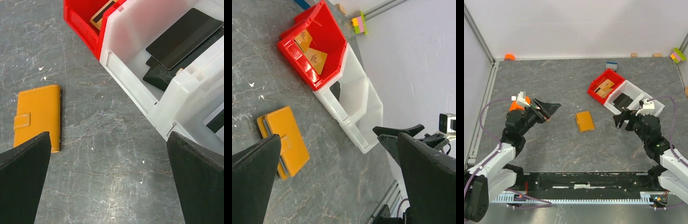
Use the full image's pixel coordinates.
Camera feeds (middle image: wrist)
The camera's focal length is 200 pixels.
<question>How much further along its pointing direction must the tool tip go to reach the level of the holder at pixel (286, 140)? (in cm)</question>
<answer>That'd be 8.9 centimetres.</answer>
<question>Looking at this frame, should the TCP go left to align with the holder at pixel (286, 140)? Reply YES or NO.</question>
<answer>YES</answer>
